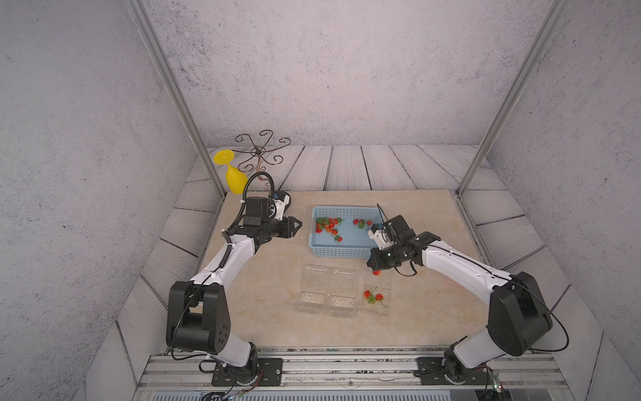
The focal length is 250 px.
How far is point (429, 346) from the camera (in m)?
0.809
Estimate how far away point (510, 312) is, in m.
0.433
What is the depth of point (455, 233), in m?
1.084
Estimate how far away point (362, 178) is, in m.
1.210
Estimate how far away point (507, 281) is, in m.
0.464
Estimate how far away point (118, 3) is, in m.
0.668
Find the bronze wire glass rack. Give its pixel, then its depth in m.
(259, 152), 0.939 m
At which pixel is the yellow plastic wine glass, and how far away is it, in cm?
(234, 178), 95.4 cm
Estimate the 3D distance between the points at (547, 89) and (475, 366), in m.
0.829
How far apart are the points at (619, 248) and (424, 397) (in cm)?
60.8
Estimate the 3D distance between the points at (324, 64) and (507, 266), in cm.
99.2
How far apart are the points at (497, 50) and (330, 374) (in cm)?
114.4
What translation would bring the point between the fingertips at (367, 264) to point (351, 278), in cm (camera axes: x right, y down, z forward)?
-4.7, 6.6, 7.6
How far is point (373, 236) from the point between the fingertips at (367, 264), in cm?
11.2
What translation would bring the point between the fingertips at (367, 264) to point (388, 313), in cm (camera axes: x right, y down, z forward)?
7.0, 15.9, -1.8
